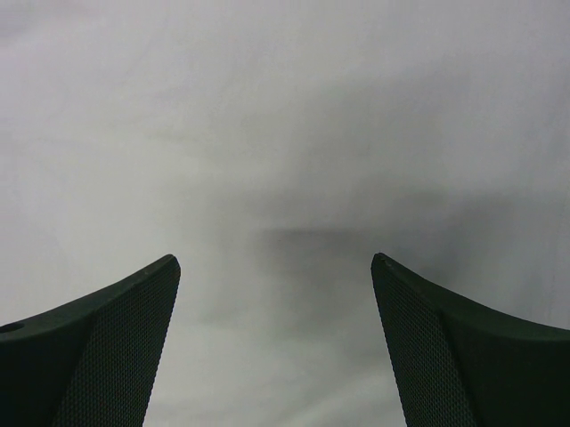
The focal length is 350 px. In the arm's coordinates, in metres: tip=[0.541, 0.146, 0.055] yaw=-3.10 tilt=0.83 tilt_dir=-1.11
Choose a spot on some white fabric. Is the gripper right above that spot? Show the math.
White fabric: pixel (272, 142)
Going straight down, the gripper lands at: (301, 246)
Gap right in the image ≈ -0.015 m
Gap up in the image ≈ 0.052 m
Image right, in the arm's axes = (cos(yaw), sin(yaw)) = (cos(-3.10), sin(-3.10)) = (-0.999, -0.042)
Image up, in the arm's axes = (-sin(yaw), cos(yaw)) = (0.042, -0.999)
Move = gap right * image right + gap up * image up = -0.015 * (-0.999, -0.042) + 0.052 * (0.042, -0.999) = (0.017, -0.051) m
Target = tip + move = (0.541, 0.146) + (0.017, -0.051) = (0.558, 0.095) m
Distance to move = sqrt(0.017^2 + (-0.051)^2) = 0.054 m
Lined up (within 0.02 m)? 0.054 >= 0.02, so no
